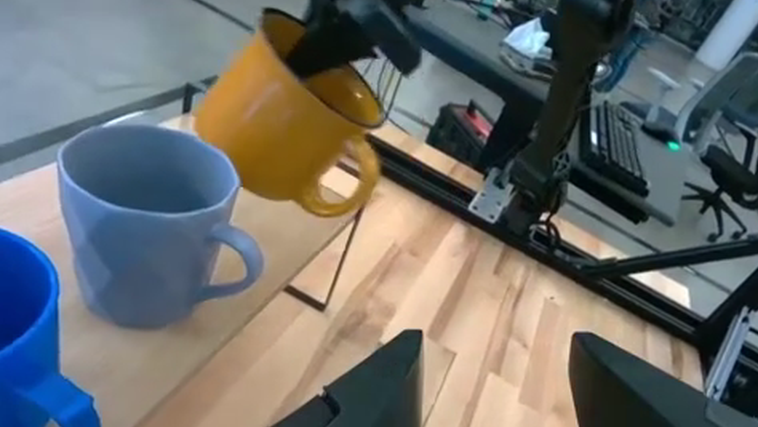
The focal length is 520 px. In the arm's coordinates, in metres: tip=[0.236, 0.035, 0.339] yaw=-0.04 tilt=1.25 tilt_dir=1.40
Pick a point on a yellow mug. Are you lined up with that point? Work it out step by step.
Yellow mug: pixel (280, 117)
Going straight down, the gripper lands: below the image
Offset right in the image ≈ -0.093 m
Offset up in the image ≈ 0.243 m
Image right, in the arm's axes = (cos(yaw), sin(yaw)) = (cos(-0.04), sin(-0.04)) = (0.999, -0.040)
Image up, in the arm's axes = (-sin(yaw), cos(yaw)) = (0.040, 0.999)
Move = offset right × image right + offset up × image up = -0.093 × (0.999, -0.040) + 0.243 × (0.040, 0.999) = (-0.083, 0.246) m
Goal = tip + move = (0.236, 0.035) + (-0.083, 0.246) = (0.153, 0.281) m
Length of the move = √((-0.083)² + 0.246²) = 0.260 m
Lined up (within 0.02 m)? 0.260 ≥ 0.02, so no
